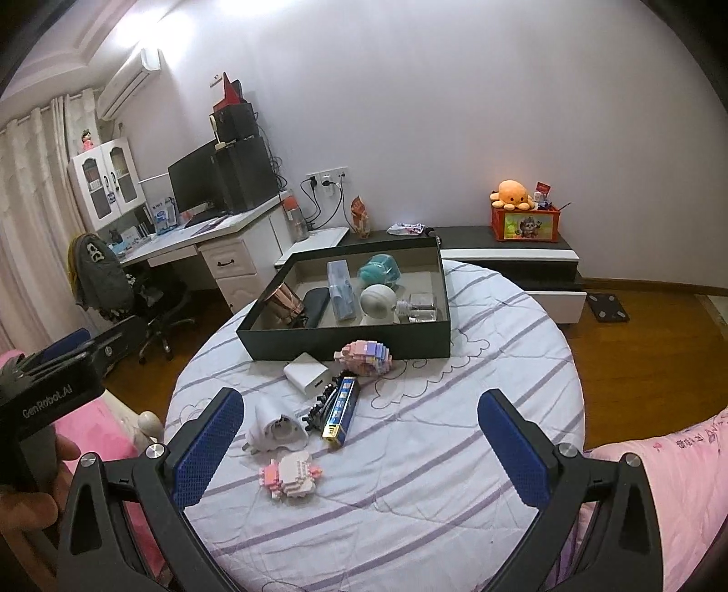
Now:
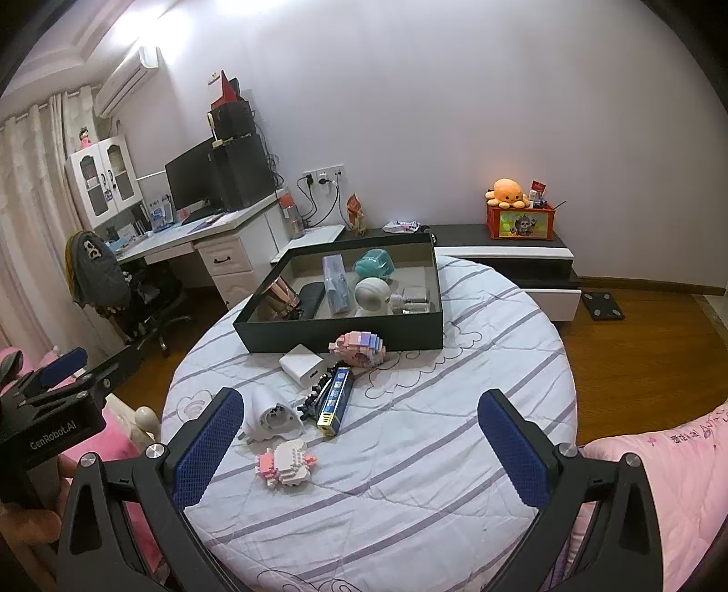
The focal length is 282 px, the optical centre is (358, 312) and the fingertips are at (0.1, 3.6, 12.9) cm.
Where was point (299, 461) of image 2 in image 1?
[304, 474]
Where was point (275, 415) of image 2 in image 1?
[279, 426]
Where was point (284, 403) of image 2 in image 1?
[288, 414]
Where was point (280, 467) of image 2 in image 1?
[285, 479]
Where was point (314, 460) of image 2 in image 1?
[319, 472]
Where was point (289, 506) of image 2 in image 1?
[294, 518]
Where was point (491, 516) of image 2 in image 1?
[498, 528]
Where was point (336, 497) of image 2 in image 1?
[342, 509]
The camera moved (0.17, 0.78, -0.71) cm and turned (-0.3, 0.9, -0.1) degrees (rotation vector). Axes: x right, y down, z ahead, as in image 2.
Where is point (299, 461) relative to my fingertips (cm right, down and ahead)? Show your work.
In image 1: (304, 474)
Lens distortion: too large to triangulate
Depth by eye ≈ 22.6 cm
Right of the camera ≈ -5.4 cm
Down from the camera ≈ 13.6 cm
From the fingertips = (right, down, depth) - fingertips = (-5.4, 13.6, 22.6) - (0.1, 3.6, 12.9) = (-5.5, 10.0, 9.7) cm
If I closed now, would that point be between the fingertips? no
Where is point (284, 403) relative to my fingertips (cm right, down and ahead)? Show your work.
In image 1: (288, 414)
Lens distortion: too large to triangulate
Depth by eye ≈ 26.8 cm
Right of the camera ≈ -7.6 cm
Down from the camera ≈ 9.3 cm
From the fingertips = (right, down, depth) - fingertips = (-7.6, 9.3, 26.8) - (0.1, 3.6, 12.9) = (-7.7, 5.7, 13.9) cm
If I closed now, would that point be between the fingertips? no
